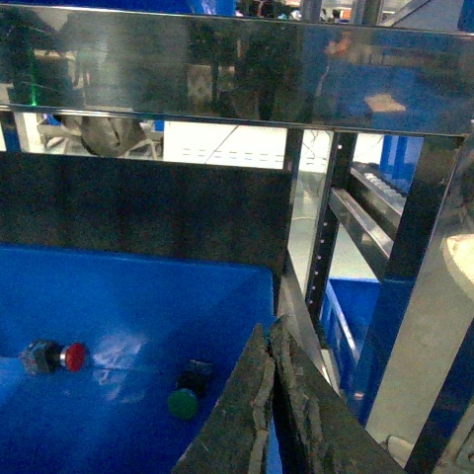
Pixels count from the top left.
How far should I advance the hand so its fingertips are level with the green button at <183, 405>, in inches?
8.8 in
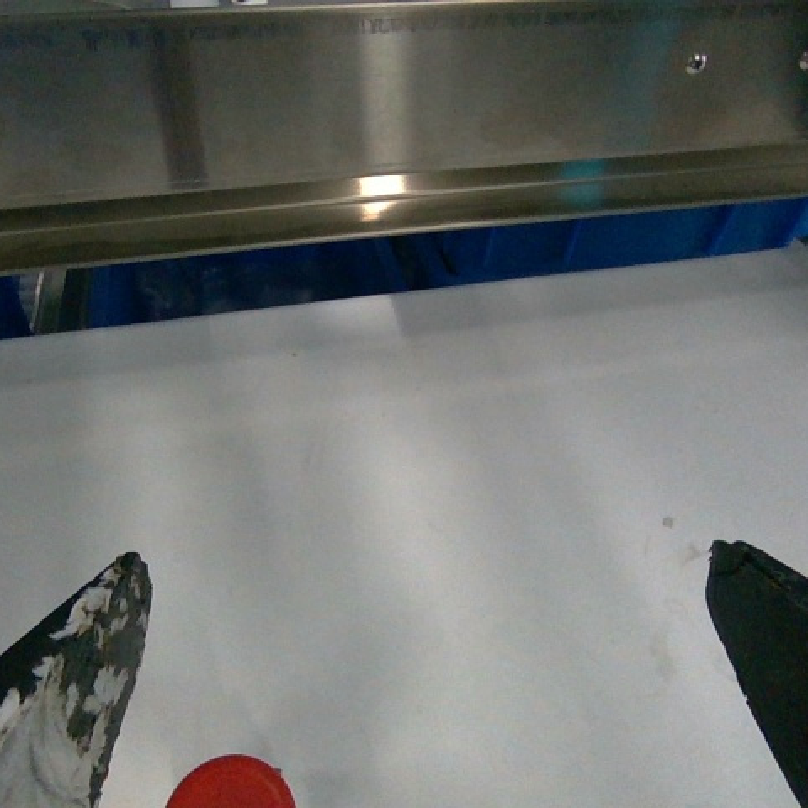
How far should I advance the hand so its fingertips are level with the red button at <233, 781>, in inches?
1.4 in
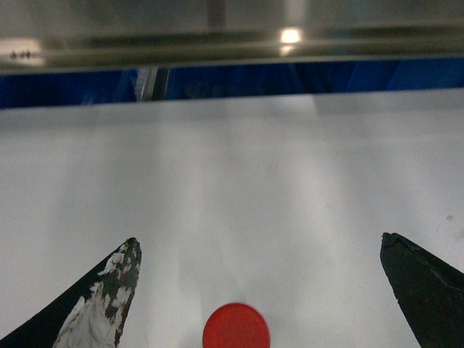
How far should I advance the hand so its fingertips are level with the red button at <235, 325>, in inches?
0.9 in
